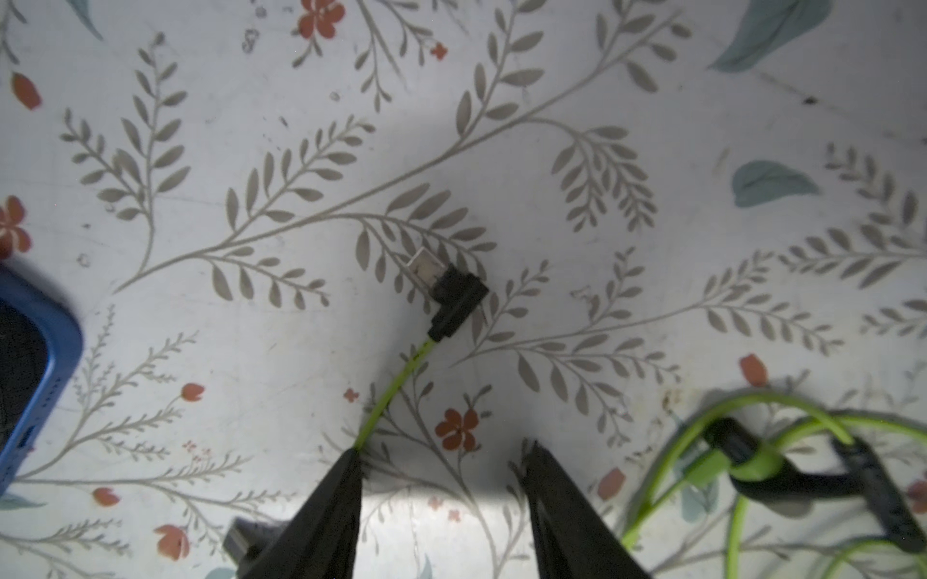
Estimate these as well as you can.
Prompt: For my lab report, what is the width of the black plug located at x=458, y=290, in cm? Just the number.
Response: 1.2

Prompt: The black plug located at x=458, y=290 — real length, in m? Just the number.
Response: 0.018

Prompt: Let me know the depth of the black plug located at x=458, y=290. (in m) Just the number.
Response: 0.089

